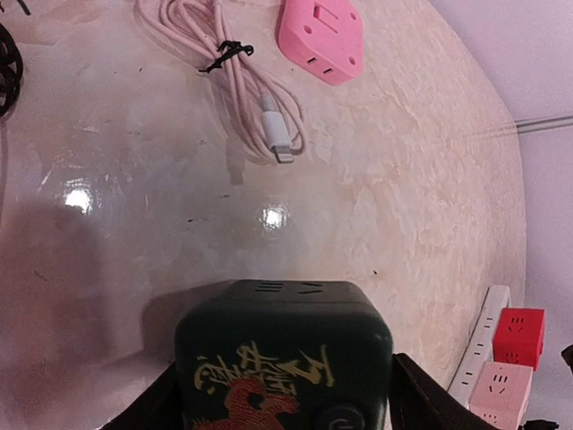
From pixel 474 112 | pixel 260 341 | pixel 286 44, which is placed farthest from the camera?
pixel 474 112

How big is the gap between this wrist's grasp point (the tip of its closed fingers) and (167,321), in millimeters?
52

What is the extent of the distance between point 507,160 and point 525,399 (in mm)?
453

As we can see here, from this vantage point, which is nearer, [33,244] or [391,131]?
[33,244]

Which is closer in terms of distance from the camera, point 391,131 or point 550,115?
point 391,131

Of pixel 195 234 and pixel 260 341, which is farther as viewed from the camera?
pixel 195 234

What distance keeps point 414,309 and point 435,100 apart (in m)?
0.205

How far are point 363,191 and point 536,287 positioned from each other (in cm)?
79.1

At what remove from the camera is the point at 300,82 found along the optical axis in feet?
0.540

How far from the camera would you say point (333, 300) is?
0.087m

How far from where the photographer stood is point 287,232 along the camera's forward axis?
153 mm

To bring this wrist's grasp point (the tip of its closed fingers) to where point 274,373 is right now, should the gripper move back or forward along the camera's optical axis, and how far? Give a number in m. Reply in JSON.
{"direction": "back", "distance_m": 0.026}

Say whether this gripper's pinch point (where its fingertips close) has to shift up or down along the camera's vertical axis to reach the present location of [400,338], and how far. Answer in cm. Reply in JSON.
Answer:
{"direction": "down", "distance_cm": 4.1}

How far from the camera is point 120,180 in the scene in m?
0.104

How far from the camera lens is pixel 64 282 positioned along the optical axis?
8.9cm

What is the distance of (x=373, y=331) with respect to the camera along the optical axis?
0.229 ft

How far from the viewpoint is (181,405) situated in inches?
2.96

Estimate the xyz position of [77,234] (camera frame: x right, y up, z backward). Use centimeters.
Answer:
(-7.3, -0.6, -9.3)

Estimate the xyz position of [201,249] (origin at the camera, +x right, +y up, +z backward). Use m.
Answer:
(-0.034, -0.014, -0.124)

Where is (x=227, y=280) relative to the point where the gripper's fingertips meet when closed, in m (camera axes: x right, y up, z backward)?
(-0.026, 0.023, -0.036)

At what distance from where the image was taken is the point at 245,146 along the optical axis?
0.140 m

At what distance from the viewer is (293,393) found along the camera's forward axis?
0.068m

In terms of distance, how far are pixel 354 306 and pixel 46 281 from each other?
10.0 cm

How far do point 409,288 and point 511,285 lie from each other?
443 mm

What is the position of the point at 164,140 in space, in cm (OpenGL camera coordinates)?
(-4.8, 3.0, -11.6)

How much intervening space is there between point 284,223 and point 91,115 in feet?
0.321

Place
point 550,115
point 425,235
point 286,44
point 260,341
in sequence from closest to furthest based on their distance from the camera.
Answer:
1. point 260,341
2. point 286,44
3. point 425,235
4. point 550,115
